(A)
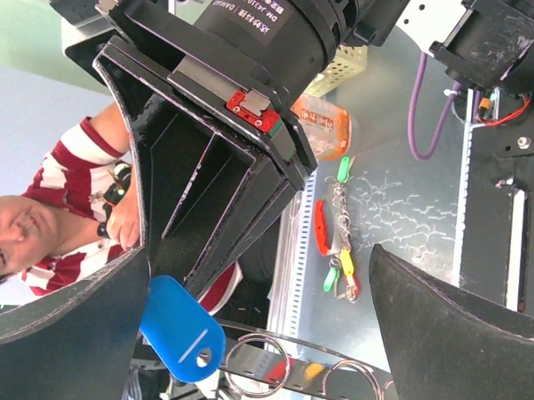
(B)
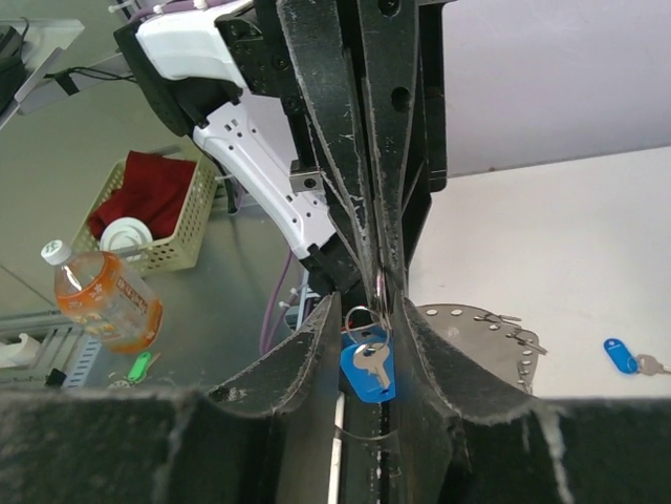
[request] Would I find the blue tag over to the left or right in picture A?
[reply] left
